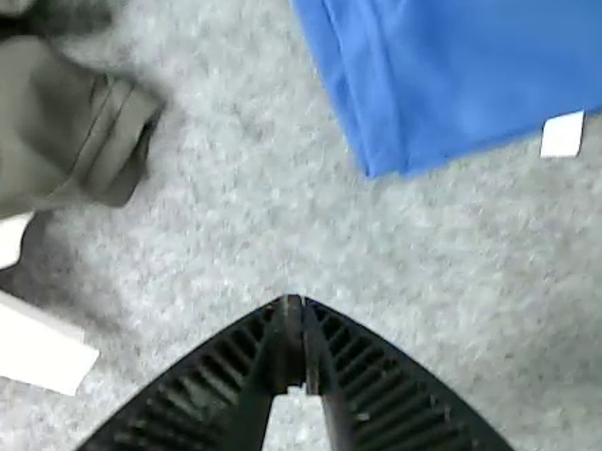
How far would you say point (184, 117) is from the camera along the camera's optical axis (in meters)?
0.249

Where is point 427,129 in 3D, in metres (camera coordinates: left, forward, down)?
(-0.047, 0.228, -0.036)

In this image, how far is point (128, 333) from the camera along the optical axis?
274 millimetres

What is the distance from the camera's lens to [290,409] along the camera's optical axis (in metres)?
0.273

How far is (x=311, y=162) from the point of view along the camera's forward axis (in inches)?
9.77

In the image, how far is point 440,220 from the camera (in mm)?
248

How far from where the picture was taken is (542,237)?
24.6cm

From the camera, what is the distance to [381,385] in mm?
100

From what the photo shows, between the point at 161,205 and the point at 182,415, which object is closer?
the point at 182,415

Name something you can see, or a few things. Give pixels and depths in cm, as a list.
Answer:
- small white tag (560,135): 23.2 cm
- dark shirt (18,98): 21.2 cm

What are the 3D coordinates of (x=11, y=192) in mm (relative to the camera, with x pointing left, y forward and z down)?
(101, 220, -12)

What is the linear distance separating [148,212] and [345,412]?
0.183 m

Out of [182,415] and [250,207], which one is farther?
[250,207]

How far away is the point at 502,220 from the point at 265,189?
3.80 inches

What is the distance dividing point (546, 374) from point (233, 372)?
0.196 metres

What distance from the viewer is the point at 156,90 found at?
0.812 ft

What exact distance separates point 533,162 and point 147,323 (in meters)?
0.175

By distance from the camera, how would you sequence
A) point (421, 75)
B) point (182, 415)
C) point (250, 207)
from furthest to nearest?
point (250, 207), point (421, 75), point (182, 415)
